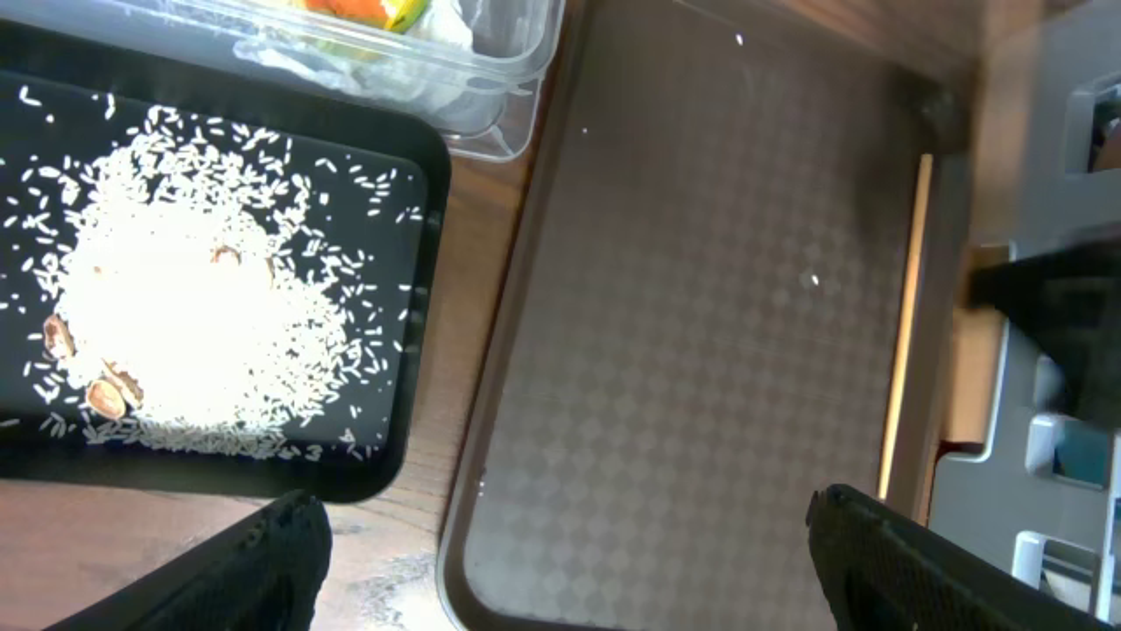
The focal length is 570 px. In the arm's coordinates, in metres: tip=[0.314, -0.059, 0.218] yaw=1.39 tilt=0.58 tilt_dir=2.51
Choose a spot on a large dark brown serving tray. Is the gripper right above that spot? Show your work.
Large dark brown serving tray: at (67, 69)
Where the gripper would land: (448, 401)
Offset right in the picture ≈ -0.182 m
Offset up in the picture ≈ 0.158 m
Picture right, in the arm's axes = (cos(yaw), sin(yaw)) = (cos(1.39), sin(1.39)) = (0.180, 0.984)
Picture up, in the arm's axes = (-sin(yaw), cos(yaw)) = (-0.984, 0.180)
Move = offset right × picture right + offset up × picture up = -0.182 × (0.180, 0.984) + 0.158 × (-0.984, 0.180) = (-0.188, -0.151) m
Goal = tip + move = (0.314, -0.059) + (-0.188, -0.151) = (0.126, -0.210) m
Distance to move = √((-0.188)² + (-0.151)²) = 0.241 m
Lined up (within 0.02 m)? 0.241 ≥ 0.02, so no
